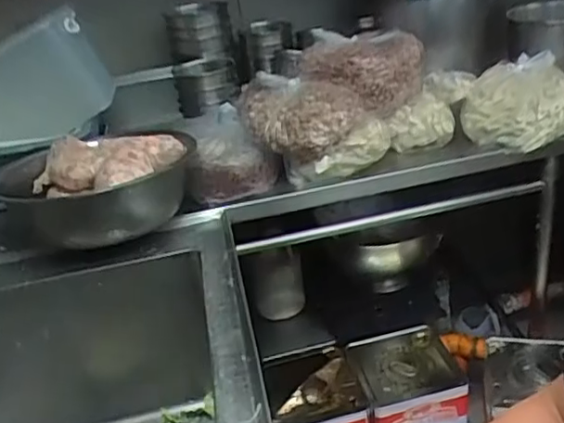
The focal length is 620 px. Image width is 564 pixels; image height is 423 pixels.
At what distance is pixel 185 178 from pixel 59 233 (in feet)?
0.803

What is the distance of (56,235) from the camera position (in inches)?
42.62

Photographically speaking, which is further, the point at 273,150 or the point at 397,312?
the point at 397,312

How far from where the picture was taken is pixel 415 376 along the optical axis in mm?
1433

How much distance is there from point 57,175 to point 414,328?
0.931m

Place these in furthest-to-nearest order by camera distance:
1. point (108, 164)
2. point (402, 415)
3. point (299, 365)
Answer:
point (299, 365), point (402, 415), point (108, 164)

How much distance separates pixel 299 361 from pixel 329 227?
40.4 cm

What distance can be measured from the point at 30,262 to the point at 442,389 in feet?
2.971

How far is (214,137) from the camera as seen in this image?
1.285 m

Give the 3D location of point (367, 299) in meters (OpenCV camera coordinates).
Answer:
(0.231, 0.236, 1.651)

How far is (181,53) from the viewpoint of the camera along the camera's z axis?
1.833 metres

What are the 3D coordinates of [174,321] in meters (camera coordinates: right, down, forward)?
(-0.214, 0.220, 1.241)

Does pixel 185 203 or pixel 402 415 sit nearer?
pixel 185 203

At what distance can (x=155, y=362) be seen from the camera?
1.295 m

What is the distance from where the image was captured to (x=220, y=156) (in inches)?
48.63

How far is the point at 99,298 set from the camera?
1.162 meters

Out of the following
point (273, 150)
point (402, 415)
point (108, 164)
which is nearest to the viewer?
point (108, 164)

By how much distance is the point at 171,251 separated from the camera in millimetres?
1136

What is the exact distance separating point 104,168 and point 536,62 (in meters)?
0.978

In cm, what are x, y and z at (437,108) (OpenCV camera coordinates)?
(34.9, -23.1, 137.0)

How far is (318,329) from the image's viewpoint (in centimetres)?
177.4

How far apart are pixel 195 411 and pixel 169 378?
0.374 feet

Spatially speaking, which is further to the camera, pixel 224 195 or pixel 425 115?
pixel 425 115
